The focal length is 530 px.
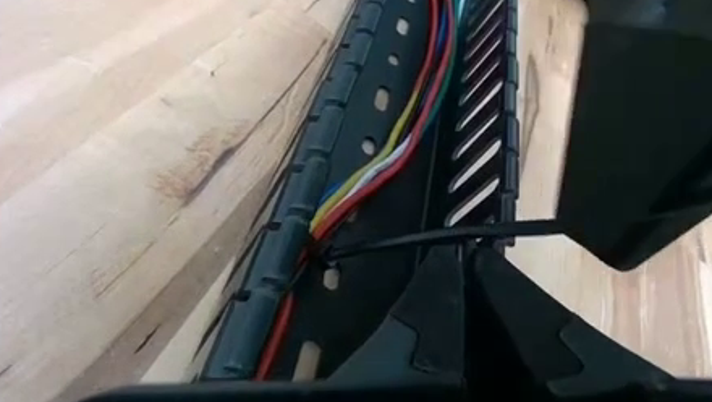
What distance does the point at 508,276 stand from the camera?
0.086m

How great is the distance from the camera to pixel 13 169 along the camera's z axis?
11.9 cm

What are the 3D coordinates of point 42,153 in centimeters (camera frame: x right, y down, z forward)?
(-6.8, -1.1, 12.3)

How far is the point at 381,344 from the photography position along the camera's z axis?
0.215 feet

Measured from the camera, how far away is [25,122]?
12.4 cm

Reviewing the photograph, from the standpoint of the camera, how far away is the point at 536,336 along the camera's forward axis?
0.217ft

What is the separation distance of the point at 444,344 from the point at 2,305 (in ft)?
0.289

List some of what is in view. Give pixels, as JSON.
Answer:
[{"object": "cables", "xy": [382, 151]}, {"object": "thin dark strand", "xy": [416, 237]}]

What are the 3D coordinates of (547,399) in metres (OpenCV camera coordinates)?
(0.021, 0.022, 0.056)

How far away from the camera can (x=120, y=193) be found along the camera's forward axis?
0.413 ft

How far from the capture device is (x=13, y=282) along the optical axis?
0.110 meters

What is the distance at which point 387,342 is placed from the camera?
0.066m
